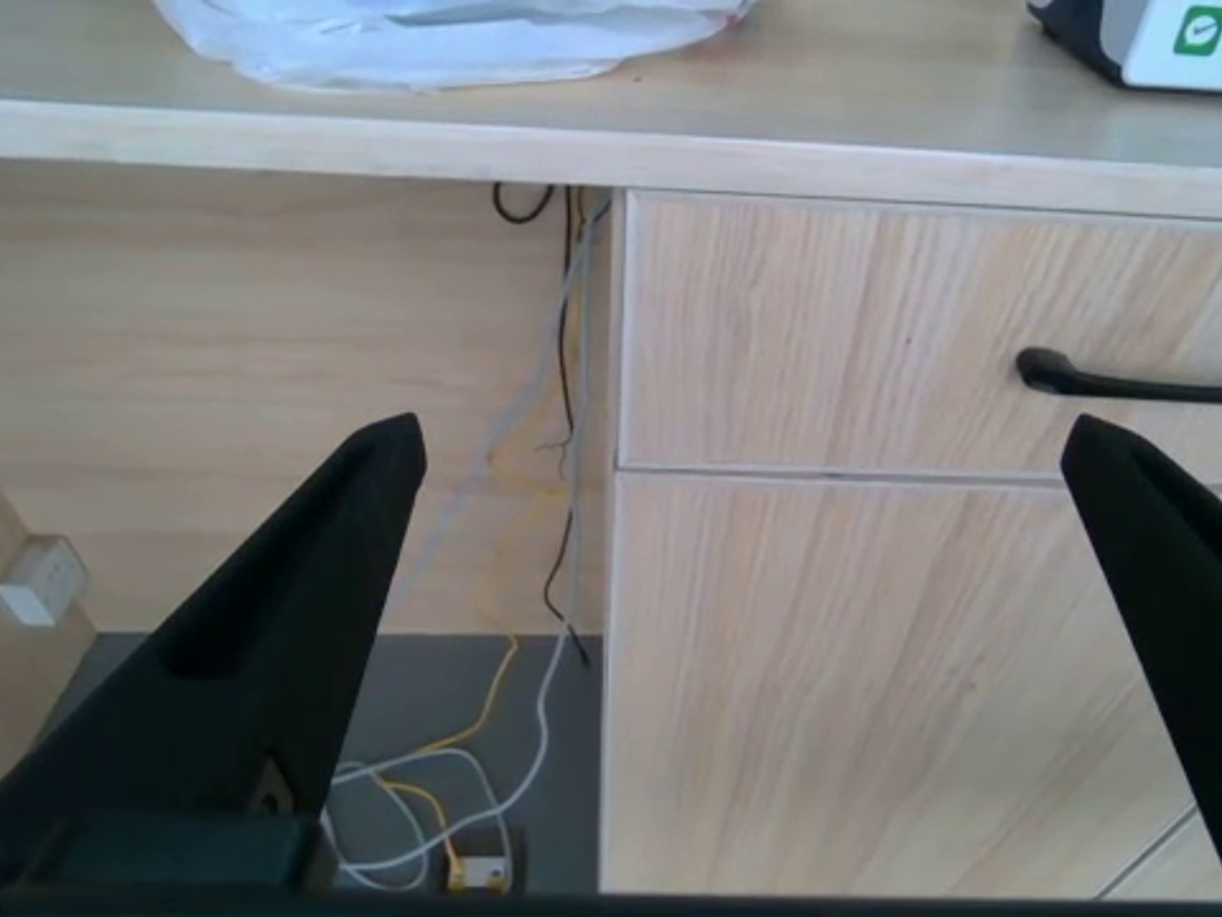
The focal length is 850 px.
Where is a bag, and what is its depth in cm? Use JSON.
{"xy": [296, 42], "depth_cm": 28.0}
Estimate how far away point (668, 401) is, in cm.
33.6
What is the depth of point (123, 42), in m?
0.29
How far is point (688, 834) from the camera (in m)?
0.63
